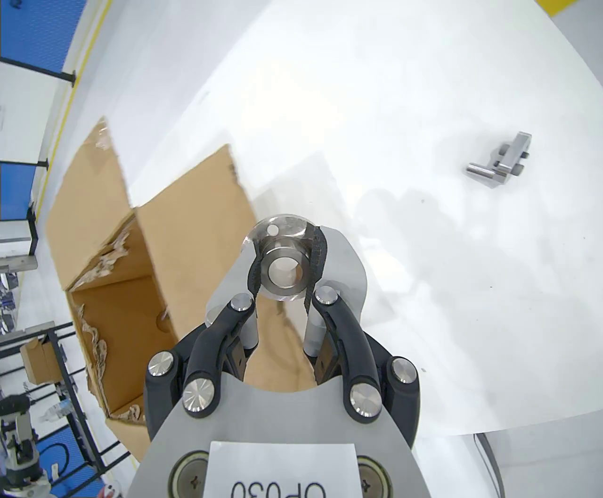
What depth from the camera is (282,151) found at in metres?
0.313

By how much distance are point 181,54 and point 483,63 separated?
165.5cm

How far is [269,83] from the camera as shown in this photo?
31.3cm

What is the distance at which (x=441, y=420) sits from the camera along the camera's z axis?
0.234 meters

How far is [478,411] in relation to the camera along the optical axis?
0.706 feet

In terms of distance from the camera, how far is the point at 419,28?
21.4 cm

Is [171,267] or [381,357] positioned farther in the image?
[171,267]

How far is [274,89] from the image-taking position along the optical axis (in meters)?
0.309

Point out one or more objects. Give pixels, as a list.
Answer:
- flanged metal bushing (282, 282)
- small metal bracket (501, 162)

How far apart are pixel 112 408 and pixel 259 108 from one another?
54.1 cm

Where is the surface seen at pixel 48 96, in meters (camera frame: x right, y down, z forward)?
(-2.544, -1.508, 2.144)

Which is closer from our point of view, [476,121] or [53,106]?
[476,121]

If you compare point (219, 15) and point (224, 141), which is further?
point (219, 15)

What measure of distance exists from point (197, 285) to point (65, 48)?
10.545ft

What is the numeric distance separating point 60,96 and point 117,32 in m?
1.263

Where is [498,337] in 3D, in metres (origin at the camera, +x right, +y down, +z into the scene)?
(0.209, 0.098, 0.204)

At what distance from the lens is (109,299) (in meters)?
0.416

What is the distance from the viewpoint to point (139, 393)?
0.390 meters
